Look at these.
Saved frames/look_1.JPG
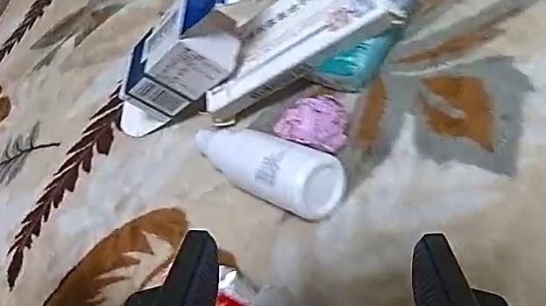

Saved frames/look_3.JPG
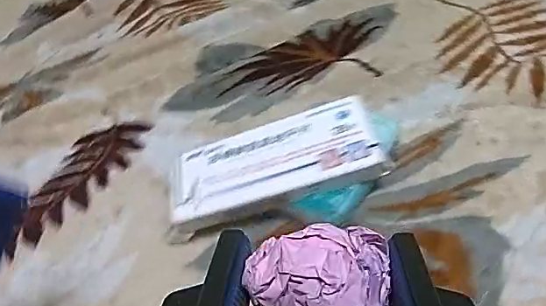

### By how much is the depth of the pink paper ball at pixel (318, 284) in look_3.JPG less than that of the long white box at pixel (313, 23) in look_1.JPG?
162 millimetres.

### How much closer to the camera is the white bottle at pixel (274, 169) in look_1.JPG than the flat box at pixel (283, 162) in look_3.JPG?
40 millimetres.

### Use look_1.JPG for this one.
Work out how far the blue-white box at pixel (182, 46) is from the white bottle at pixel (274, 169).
83 millimetres.

